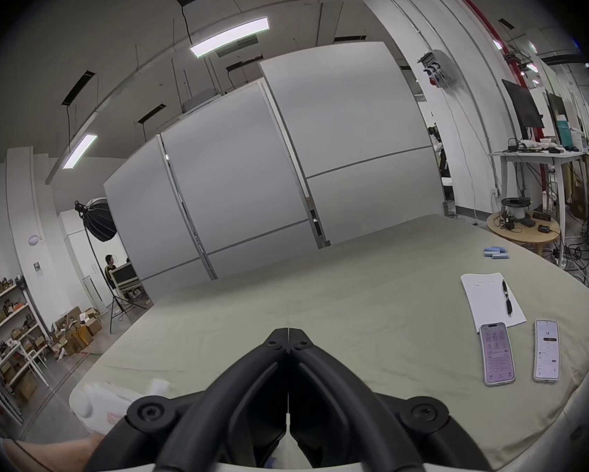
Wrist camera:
Q1. For this image, determine the depth of the spot at (237, 82). Report lengths in cm.
A1. 571 centimeters.

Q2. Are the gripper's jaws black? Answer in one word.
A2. Yes

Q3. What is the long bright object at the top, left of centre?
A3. It is a ceiling light.

Q4. What is the depth value of the pale green cloth @ (351, 308)? Report lengths in cm.
A4. 56 centimeters.

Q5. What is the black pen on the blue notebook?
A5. The black pen is on white paper, not a blue notebook.

Q6. In terms of depth, which comes first from the camera: the spot at (253, 281) or the spot at (433, 187)?
A6. The spot at (253, 281).

